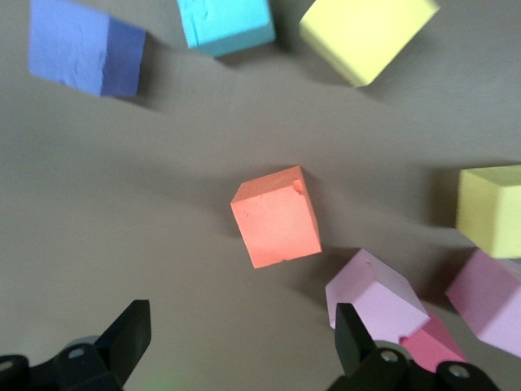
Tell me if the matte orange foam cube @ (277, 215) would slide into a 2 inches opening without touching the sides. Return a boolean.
false
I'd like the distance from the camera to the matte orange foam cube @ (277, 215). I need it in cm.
25.3 centimetres
